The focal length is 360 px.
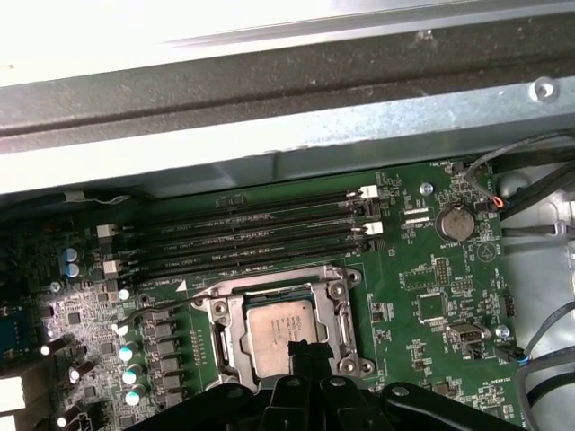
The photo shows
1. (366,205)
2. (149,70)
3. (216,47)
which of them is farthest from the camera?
(216,47)

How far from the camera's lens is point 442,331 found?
21.8 centimetres

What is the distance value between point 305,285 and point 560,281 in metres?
0.173

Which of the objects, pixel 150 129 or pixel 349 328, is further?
pixel 349 328

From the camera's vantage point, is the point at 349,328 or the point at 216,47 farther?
the point at 216,47

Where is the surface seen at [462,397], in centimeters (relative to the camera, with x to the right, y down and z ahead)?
(10.9, 11.0, 21.9)

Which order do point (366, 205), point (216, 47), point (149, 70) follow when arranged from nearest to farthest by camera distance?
1. point (149, 70)
2. point (366, 205)
3. point (216, 47)

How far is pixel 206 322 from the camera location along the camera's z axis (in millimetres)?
212

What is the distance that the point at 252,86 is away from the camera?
0.207 feet

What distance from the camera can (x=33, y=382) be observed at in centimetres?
19.0

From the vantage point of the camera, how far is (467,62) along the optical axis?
0.064 metres

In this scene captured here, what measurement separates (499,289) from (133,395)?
0.752 ft

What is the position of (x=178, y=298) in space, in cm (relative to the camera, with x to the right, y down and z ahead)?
(-6.5, 4.7, 21.2)

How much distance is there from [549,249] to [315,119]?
0.797 feet

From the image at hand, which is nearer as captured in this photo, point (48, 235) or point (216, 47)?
point (48, 235)

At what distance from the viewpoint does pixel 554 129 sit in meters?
0.171

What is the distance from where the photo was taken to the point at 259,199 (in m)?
0.213

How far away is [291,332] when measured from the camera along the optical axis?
0.207 meters

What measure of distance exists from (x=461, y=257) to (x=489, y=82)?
0.570 feet

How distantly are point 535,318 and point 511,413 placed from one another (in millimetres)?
62

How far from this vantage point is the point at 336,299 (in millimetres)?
210

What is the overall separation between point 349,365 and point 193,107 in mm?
188

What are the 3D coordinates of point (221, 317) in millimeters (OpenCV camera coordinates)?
(-39, 57, 208)
